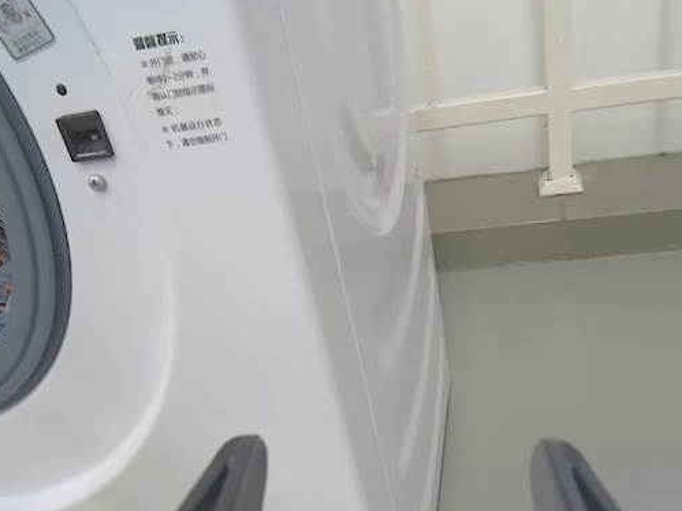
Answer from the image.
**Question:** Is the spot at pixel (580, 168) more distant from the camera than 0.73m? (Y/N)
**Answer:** Y

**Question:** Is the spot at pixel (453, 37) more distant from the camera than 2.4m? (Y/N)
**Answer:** N

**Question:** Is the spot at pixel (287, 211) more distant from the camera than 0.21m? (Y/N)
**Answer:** Y

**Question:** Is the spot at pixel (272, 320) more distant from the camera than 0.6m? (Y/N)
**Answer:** N

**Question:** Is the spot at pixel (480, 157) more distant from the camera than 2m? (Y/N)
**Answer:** N

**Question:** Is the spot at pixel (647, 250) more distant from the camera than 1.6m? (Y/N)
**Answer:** N

